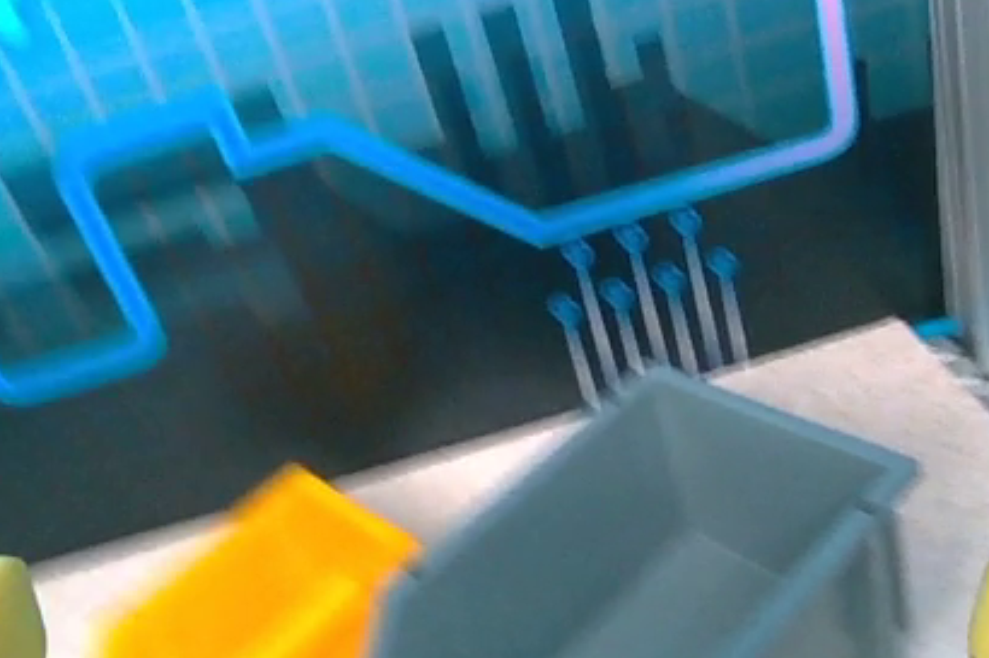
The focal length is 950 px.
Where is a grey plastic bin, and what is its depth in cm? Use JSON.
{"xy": [654, 627], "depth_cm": 50.0}
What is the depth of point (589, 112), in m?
0.586
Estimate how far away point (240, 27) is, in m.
0.547
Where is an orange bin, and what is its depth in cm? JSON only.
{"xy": [230, 642], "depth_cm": 55.1}
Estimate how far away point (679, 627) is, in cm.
49.5
